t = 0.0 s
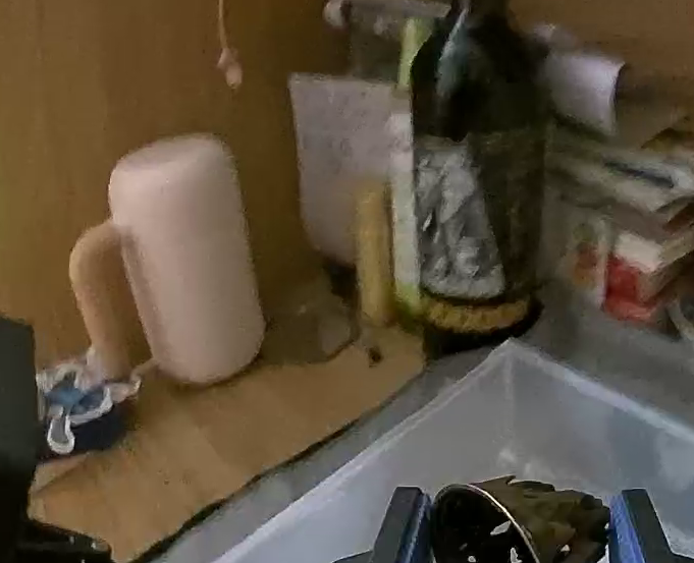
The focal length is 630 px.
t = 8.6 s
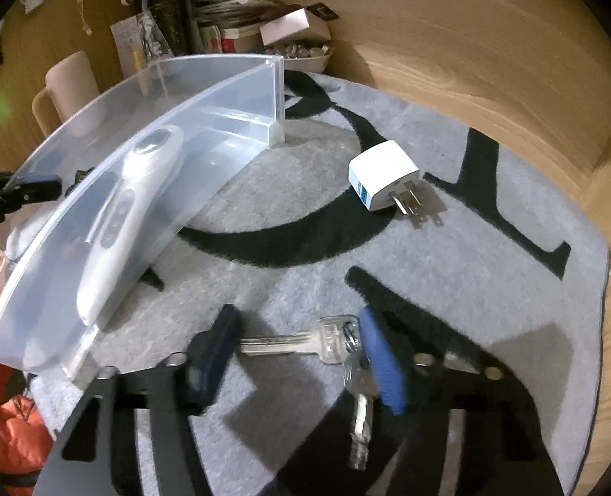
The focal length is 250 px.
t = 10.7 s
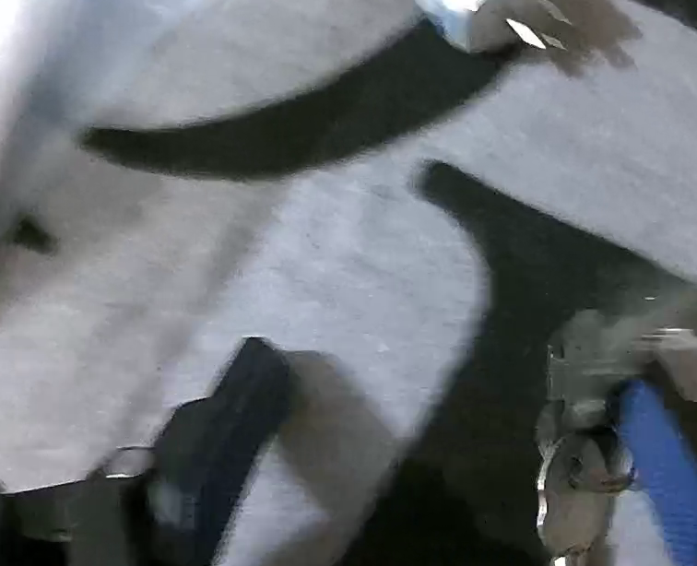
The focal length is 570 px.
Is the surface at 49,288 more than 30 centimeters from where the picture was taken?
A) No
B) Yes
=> A)
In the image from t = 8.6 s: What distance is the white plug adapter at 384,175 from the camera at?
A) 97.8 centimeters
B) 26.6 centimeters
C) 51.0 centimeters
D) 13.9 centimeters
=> D)
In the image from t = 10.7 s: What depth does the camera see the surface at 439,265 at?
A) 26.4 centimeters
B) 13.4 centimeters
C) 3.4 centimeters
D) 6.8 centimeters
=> B)
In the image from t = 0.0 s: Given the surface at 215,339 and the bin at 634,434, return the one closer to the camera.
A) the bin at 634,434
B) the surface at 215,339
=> A)
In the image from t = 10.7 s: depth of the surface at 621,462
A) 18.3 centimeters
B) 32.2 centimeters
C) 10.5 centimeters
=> C)
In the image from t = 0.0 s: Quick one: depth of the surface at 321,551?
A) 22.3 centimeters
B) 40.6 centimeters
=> A)
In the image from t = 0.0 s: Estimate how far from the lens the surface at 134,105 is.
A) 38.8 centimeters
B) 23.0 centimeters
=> A)
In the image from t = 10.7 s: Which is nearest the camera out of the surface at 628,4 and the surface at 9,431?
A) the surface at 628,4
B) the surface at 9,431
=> B)
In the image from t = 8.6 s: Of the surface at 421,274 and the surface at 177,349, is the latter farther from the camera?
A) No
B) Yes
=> A)
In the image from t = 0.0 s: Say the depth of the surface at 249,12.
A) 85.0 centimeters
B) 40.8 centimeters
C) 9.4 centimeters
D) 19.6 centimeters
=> B)
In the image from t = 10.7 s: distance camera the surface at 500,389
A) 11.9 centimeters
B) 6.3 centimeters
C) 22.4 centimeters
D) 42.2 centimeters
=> A)
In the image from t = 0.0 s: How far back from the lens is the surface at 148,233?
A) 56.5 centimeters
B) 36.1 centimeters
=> B)
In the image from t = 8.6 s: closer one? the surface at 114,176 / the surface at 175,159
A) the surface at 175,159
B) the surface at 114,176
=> B)
